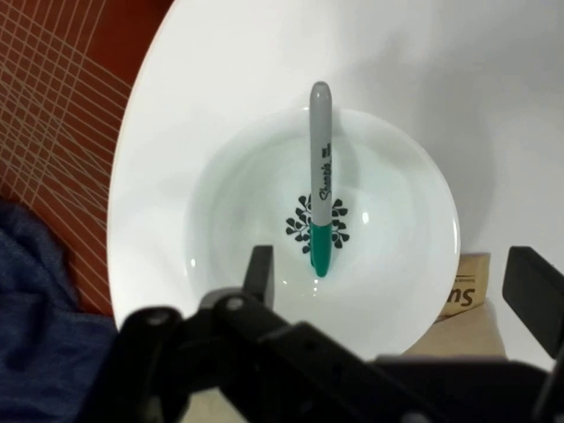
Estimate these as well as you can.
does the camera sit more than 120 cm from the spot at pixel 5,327 Nope
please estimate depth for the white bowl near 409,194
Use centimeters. 24.1 cm
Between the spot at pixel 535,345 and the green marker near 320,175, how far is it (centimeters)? 21.1 cm
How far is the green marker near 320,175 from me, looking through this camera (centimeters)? 22.5 cm
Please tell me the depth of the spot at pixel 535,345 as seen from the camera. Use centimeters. 29.9 cm
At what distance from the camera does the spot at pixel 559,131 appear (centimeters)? 27.2 cm
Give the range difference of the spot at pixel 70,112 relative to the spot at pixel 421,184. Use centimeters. 32.2 cm
